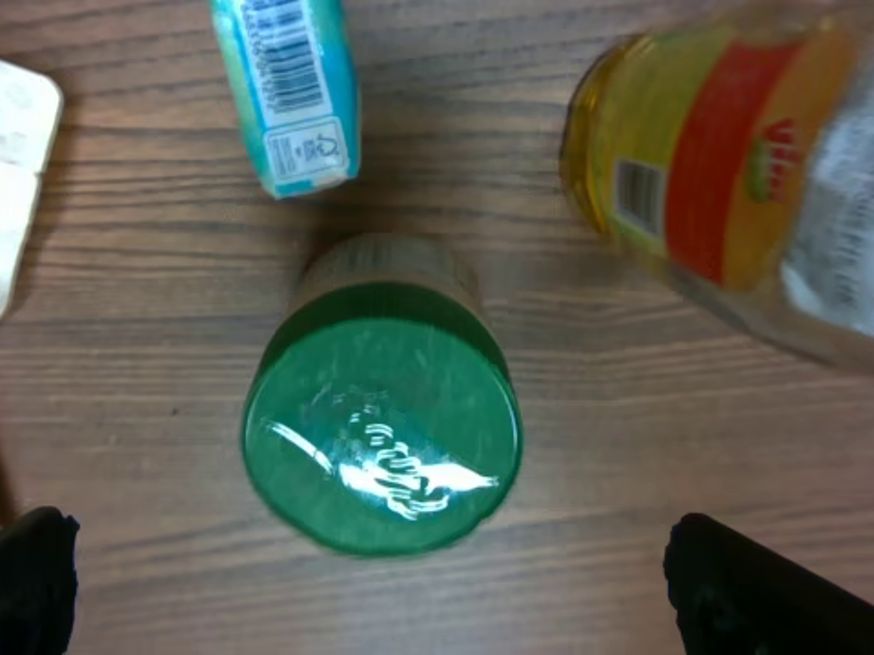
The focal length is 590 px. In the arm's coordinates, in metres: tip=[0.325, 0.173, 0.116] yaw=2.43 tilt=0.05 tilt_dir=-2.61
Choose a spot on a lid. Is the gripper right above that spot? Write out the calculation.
Lid: at (381, 426)
Going straight down, the gripper lands at: (384, 420)
Offset right in the image: about 0.000 m
Offset up in the image: about -0.001 m
Image right, in the arm's axes = (cos(yaw), sin(yaw)) = (cos(2.43), sin(2.43)) = (-0.757, 0.653)
Image up, in the arm's axes = (-sin(yaw), cos(yaw)) = (-0.653, -0.757)
Move = offset right * image right + offset up * image up = 0.000 * (-0.757, 0.653) + (-0.001) * (-0.653, -0.757) = (0.001, 0.001) m
New position = tip + move = (0.325, 0.173) + (0.001, 0.001) = (0.326, 0.174) m
Distance to move = sqrt(0.001^2 + 0.001^2) = 0.001 m
Lined up (within 0.02 m)? 0.001 < 0.02, so yes
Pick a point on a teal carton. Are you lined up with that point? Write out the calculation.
Teal carton: at (279, 35)
Going straight down, the gripper lands at: (384, 420)
Offset right in the image: about -0.024 m
Offset up in the image: about 0.080 m
Image right, in the arm's axes = (cos(yaw), sin(yaw)) = (cos(2.43), sin(2.43)) = (-0.757, 0.653)
Image up, in the arm's axes = (-sin(yaw), cos(yaw)) = (-0.653, -0.757)
Move = offset right * image right + offset up * image up = -0.024 * (-0.757, 0.653) + 0.080 * (-0.653, -0.757) = (-0.034, -0.076) m
New position = tip + move = (0.325, 0.173) + (-0.034, -0.076) = (0.291, 0.097) m
Distance to move = sqrt((-0.034)^2 + (-0.076)^2) = 0.083 m
Lined up (within 0.02 m)? 0.083 >= 0.02, so no
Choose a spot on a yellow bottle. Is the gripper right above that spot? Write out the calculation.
Yellow bottle: at (769, 151)
Going straight down, the gripper lands at: (384, 420)
Offset right in the image: about 0.060 m
Offset up in the image: about 0.059 m
Image right, in the arm's axes = (cos(yaw), sin(yaw)) = (cos(2.43), sin(2.43)) = (-0.757, 0.653)
Image up, in the arm's axes = (-sin(yaw), cos(yaw)) = (-0.653, -0.757)
Move = offset right * image right + offset up * image up = 0.060 * (-0.757, 0.653) + 0.059 * (-0.653, -0.757) = (-0.084, -0.005) m
New position = tip + move = (0.325, 0.173) + (-0.084, -0.005) = (0.241, 0.168) m
Distance to move = sqrt((-0.084)^2 + (-0.005)^2) = 0.084 m
Lined up (within 0.02 m)? 0.084 >= 0.02, so no
